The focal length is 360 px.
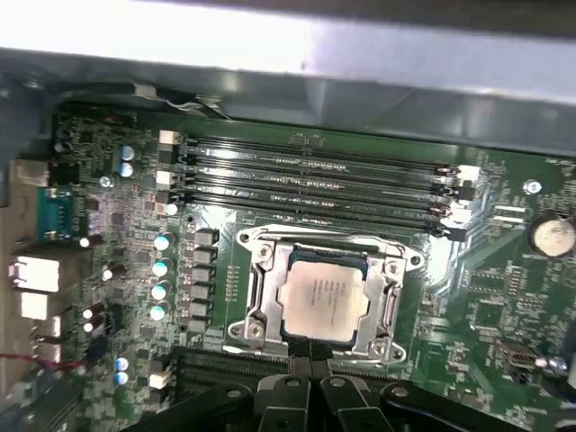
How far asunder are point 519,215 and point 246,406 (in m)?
0.170

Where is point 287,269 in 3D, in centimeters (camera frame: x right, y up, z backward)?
(0.0, -2.7, -19.6)

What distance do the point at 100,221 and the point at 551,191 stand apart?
0.251 meters

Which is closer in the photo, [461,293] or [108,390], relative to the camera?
[461,293]

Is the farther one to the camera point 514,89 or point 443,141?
point 443,141

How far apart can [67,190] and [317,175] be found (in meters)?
0.145

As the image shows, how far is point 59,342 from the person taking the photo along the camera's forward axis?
0.681 feet

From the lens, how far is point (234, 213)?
201 mm

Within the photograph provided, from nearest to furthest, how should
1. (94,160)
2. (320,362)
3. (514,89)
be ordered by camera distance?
(514,89)
(320,362)
(94,160)

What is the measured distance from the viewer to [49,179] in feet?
0.597

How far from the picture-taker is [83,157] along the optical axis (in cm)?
20.3

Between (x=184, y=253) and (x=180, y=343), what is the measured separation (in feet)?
0.188

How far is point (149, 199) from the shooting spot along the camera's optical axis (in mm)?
204

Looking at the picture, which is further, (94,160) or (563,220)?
(94,160)

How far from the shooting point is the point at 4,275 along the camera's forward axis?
0.595 feet

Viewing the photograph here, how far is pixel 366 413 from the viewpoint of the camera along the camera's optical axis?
3.64 inches

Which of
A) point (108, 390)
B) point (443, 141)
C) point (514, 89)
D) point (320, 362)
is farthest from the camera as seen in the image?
point (108, 390)

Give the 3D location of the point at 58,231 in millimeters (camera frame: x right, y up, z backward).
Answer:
(-134, -7, -206)

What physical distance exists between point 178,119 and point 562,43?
0.600 feet

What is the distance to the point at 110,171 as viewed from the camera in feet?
0.667

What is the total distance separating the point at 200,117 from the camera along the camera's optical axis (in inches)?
7.61

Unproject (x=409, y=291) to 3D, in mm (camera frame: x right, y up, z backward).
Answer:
(68, -40, -200)

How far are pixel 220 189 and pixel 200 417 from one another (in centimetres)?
12.5
